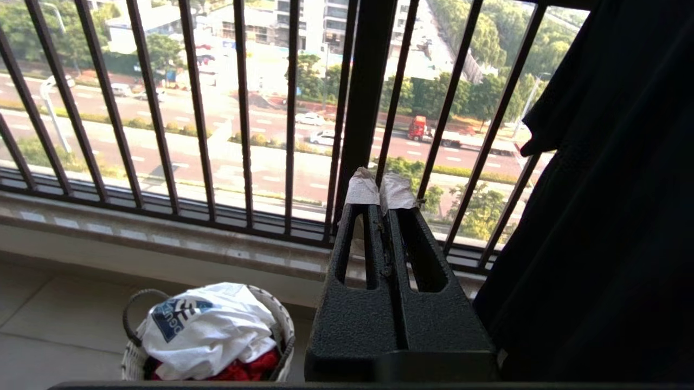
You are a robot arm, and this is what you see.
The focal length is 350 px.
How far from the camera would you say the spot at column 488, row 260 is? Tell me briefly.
Somewhere near 118.8 cm.
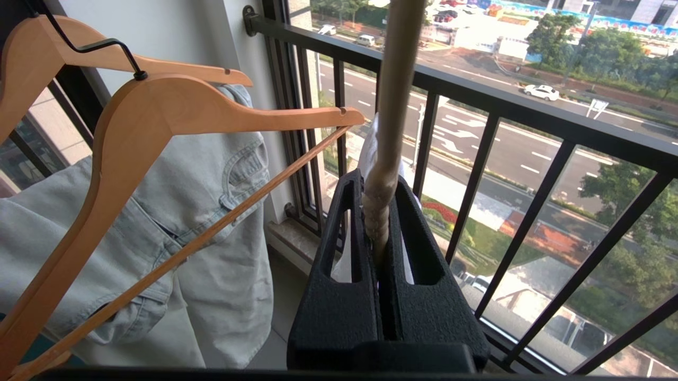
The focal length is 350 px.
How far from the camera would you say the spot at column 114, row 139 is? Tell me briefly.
Somewhere near 24.4 cm.
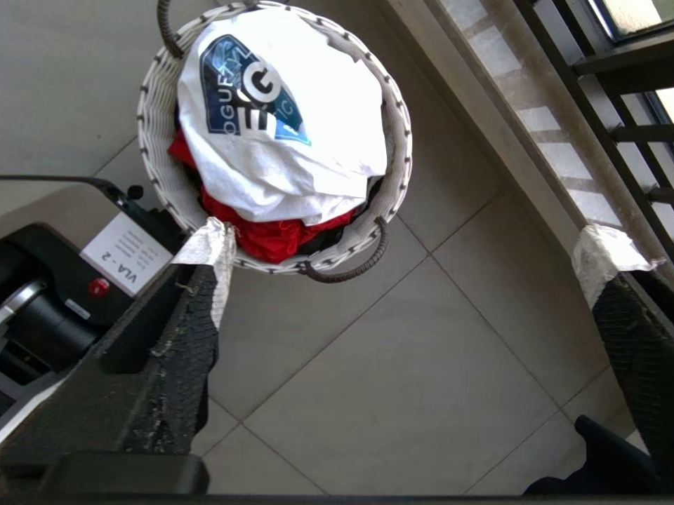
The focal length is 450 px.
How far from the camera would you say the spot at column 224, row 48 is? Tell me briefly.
Somewhere near 61.4 cm.
